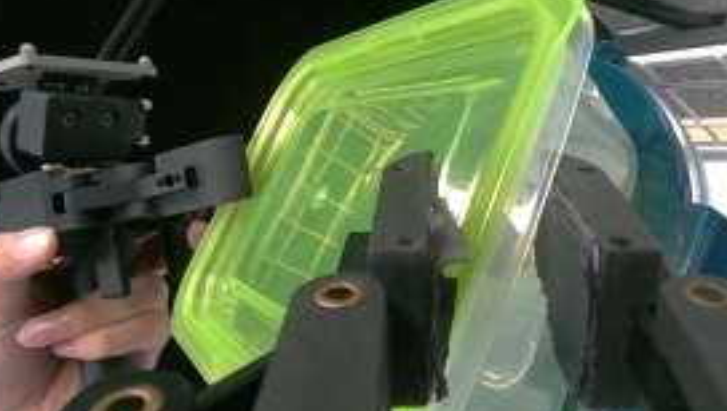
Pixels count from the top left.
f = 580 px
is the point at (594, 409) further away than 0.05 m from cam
yes
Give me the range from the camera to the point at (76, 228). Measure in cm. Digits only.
23.0
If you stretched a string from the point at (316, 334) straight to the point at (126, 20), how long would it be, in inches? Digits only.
43.8
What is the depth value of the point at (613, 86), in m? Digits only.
0.159
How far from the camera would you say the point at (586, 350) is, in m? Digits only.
0.076
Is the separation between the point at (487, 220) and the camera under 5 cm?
no
